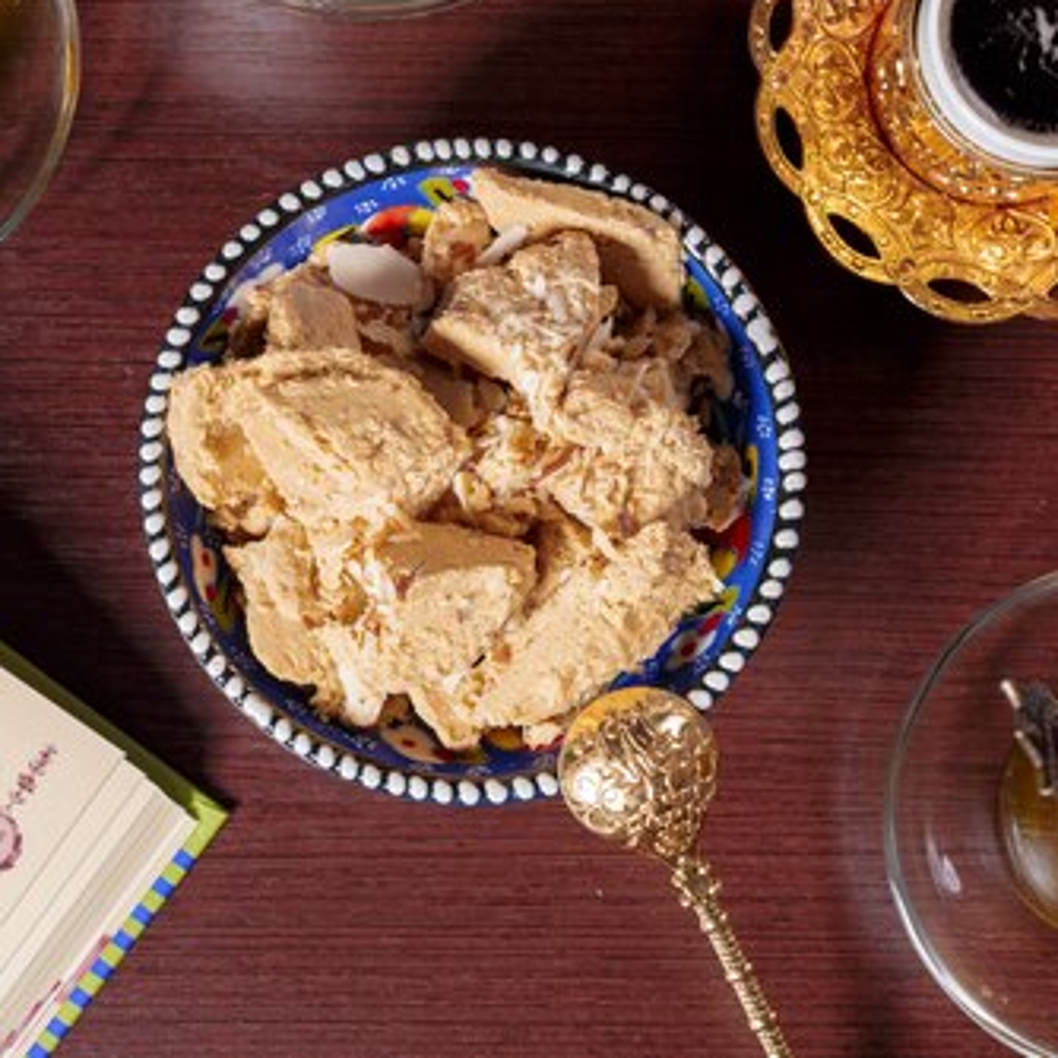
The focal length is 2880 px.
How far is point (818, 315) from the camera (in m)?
0.649
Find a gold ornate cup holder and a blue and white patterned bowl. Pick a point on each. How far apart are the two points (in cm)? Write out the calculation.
Gold ornate cup holder: at (917, 159), depth ≈ 60.6 cm
Blue and white patterned bowl: at (730, 419), depth ≈ 62.8 cm
Offset across the image ≈ 6.6 cm
Depth offset = 62.8 - 60.6 = 2.2 cm
Distance = √(offset across the image² + depth offset²) = √(6.6² + 2.2²) = 7.0 cm
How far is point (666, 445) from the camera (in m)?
0.595
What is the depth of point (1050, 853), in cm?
63.8
